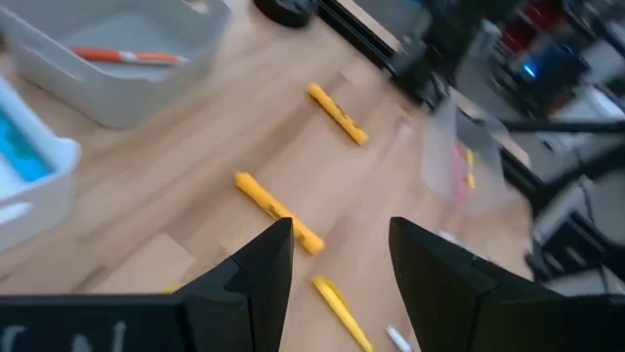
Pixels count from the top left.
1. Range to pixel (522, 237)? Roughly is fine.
58 cm
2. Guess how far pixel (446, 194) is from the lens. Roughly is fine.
54 cm
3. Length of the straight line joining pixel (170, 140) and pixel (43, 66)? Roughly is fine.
12 cm
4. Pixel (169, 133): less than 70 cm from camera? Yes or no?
yes
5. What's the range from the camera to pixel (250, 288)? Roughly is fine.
6 cm
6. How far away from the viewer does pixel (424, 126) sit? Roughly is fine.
62 cm
